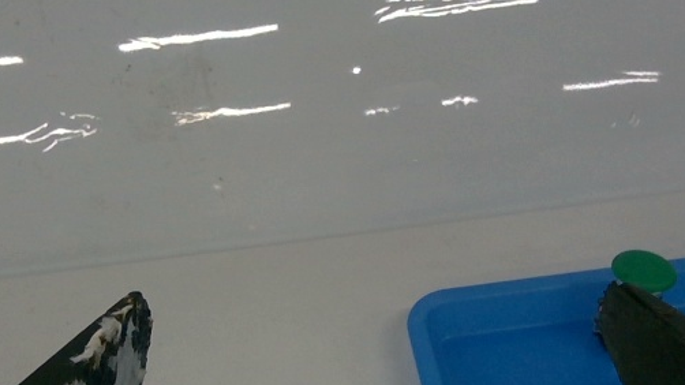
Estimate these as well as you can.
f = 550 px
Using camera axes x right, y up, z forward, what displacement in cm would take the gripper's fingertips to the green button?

[19.8, -3.4, 26.5]

